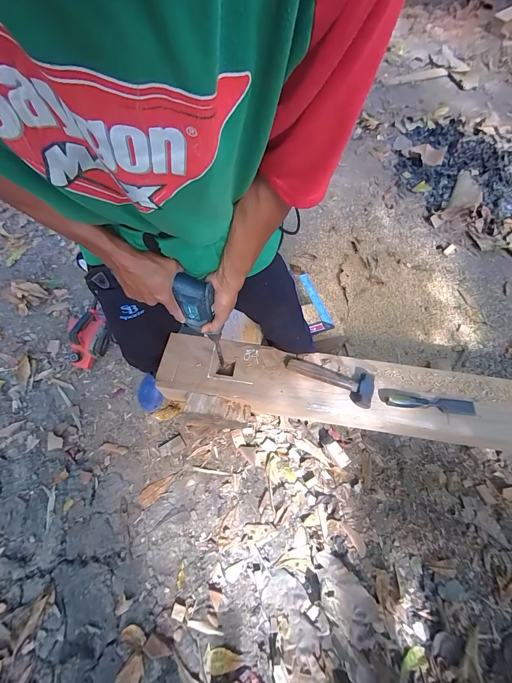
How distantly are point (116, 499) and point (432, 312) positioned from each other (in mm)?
1496

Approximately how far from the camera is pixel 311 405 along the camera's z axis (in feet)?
2.480

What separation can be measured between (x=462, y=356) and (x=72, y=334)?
1.577 m

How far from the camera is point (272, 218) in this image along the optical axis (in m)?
0.399

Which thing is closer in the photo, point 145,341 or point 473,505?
point 145,341

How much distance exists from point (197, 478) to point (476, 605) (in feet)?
3.054

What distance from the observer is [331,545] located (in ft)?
3.034

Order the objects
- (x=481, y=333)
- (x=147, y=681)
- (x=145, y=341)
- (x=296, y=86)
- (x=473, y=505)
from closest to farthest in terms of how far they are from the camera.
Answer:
(x=296, y=86) → (x=145, y=341) → (x=147, y=681) → (x=473, y=505) → (x=481, y=333)

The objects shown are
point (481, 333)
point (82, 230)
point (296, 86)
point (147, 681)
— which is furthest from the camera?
point (481, 333)

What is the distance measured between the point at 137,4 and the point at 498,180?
83.50 inches

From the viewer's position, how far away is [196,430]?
3.610 ft

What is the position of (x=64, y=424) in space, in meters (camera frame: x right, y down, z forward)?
(-0.746, 0.324, 1.113)

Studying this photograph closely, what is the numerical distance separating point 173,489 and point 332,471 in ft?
1.870

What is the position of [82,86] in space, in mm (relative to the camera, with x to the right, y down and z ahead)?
(-99, -145, 163)

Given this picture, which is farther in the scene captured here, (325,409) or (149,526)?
(149,526)

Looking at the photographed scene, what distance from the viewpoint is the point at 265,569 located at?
90.6cm

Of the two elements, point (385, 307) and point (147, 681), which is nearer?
point (147, 681)

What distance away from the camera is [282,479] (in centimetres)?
102.1

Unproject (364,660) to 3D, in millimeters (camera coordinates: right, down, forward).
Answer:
(299, 881, 792)

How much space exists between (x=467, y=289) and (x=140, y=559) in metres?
1.718

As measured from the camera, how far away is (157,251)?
446 mm

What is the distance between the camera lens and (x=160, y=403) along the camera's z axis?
3.683 feet

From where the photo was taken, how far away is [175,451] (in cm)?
107.1
